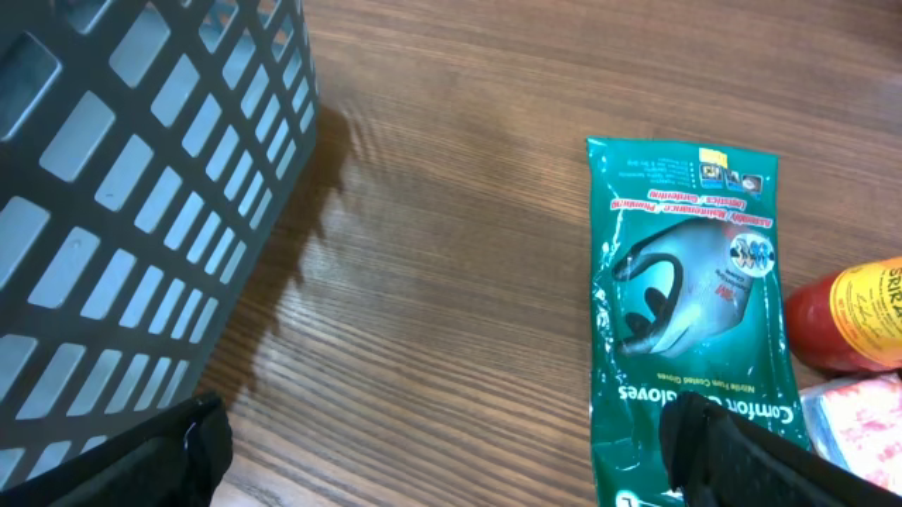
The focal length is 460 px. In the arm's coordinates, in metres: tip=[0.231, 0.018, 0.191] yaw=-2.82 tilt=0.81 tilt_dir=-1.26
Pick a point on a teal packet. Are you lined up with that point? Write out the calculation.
Teal packet: pixel (687, 302)
Going straight down, the gripper lands at: (446, 421)
Error right in the image ≈ 0.157 m
Error up in the image ≈ 0.074 m
Image right, in the arm's axes = (cos(yaw), sin(yaw)) = (cos(-2.82), sin(-2.82)) = (-0.949, -0.316)
Image up, in the arm's axes = (-sin(yaw), cos(yaw)) = (0.316, -0.949)
Move = error right × image right + error up × image up = 0.157 × (-0.949, -0.316) + 0.074 × (0.316, -0.949) = (-0.126, -0.120) m
New position = tip + move = (0.231, 0.018) + (-0.126, -0.120) = (0.105, -0.102) m
Distance to move = √((-0.126)² + (-0.120)²) = 0.174 m
Lined up (within 0.02 m)? 0.174 ≥ 0.02, so no
